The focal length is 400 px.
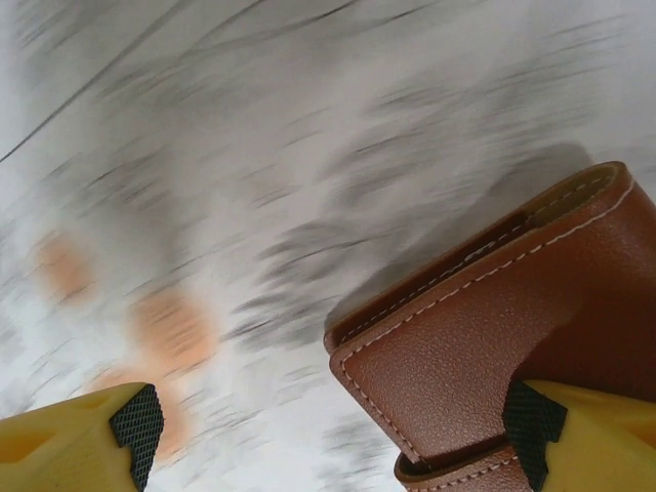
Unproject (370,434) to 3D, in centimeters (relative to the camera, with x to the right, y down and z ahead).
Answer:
(1.1, 5.4, 11.5)

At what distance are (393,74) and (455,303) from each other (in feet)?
0.162

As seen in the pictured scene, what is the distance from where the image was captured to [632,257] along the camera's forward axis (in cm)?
7.1

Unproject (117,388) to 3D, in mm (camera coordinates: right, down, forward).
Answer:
(-46, 31, 86)

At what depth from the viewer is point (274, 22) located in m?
0.084

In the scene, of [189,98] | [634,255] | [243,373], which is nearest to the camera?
[634,255]

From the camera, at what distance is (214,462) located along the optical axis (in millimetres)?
135

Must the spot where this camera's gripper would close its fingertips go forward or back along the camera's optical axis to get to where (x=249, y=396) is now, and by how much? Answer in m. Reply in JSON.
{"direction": "forward", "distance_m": 0.028}

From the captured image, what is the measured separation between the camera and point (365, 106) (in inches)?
3.38

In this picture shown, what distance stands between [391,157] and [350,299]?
37 millimetres

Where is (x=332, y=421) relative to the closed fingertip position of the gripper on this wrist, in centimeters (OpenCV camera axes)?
(-0.1, 1.6, 2.4)

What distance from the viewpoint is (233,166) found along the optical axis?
0.319ft

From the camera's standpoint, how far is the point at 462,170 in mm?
86

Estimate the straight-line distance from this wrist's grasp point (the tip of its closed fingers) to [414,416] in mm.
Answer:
20

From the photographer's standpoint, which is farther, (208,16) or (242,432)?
(242,432)

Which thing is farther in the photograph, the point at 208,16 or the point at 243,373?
the point at 243,373

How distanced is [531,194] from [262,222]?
6.2 cm

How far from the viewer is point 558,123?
0.258 feet

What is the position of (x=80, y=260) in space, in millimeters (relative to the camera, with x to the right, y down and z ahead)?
(-75, 5, 118)

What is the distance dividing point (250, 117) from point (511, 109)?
5.6 centimetres

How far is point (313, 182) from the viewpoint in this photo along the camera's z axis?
0.308ft

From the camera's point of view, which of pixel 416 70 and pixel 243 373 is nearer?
pixel 416 70

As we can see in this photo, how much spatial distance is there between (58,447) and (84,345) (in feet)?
0.250

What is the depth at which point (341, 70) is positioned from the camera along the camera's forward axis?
8.4 centimetres

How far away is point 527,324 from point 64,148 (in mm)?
122

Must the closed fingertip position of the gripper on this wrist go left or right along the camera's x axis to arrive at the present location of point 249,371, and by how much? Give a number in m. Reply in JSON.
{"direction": "left", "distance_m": 0.025}

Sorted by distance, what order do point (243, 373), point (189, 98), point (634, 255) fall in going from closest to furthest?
point (634, 255) < point (189, 98) < point (243, 373)
